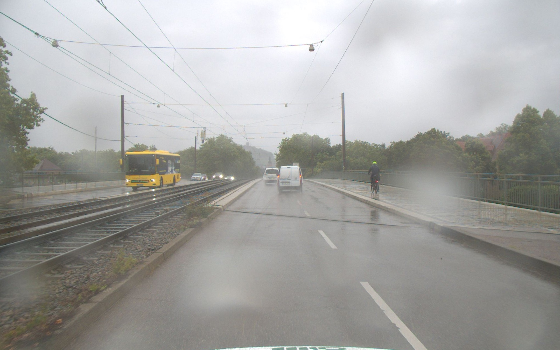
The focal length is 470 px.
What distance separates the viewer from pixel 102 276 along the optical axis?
21.7 feet

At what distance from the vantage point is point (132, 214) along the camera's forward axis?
16352 mm

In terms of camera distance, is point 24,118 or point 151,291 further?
point 24,118

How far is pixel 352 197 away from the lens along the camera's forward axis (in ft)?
90.5

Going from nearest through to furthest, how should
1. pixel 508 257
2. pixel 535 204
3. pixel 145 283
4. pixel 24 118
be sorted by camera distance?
pixel 145 283 < pixel 508 257 < pixel 535 204 < pixel 24 118

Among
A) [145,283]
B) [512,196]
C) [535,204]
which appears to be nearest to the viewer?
[145,283]

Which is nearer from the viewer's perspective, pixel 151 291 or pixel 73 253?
pixel 151 291

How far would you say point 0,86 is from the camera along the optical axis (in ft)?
107

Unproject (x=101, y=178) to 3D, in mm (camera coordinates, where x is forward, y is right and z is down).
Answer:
(55289, -21483, 693)

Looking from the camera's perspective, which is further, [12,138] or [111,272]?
[12,138]

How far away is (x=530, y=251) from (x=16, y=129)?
36.0 metres

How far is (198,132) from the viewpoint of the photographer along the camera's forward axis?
215ft

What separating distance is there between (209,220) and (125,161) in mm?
27704

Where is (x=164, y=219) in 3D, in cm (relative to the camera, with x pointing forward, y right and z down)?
(1444, -367, 139)

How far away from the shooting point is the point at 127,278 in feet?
20.8

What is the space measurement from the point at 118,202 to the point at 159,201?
224 centimetres

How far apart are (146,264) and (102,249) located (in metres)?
2.56

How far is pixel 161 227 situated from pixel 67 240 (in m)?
2.99

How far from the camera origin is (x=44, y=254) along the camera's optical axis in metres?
9.08

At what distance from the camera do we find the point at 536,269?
8.05 m

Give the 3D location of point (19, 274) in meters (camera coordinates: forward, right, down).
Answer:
(7.33, -4.13, 1.52)

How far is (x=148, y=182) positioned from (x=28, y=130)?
9638 mm

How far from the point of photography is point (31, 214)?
55.5 feet
